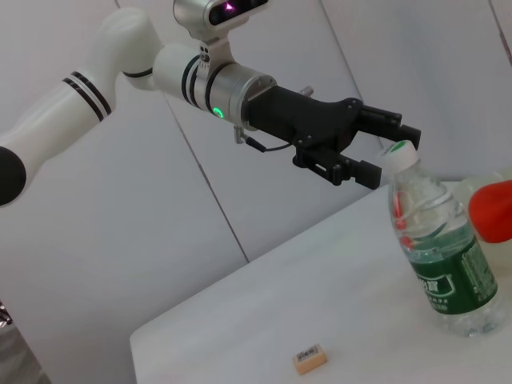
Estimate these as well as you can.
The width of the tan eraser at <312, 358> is 1.8 cm.
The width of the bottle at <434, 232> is 6.0 cm.
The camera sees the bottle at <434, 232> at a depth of 41.5 cm.
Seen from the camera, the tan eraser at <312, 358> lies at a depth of 48.6 cm.
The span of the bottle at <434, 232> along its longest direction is 18.2 cm.
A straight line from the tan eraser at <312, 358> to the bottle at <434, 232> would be 17.8 cm long.
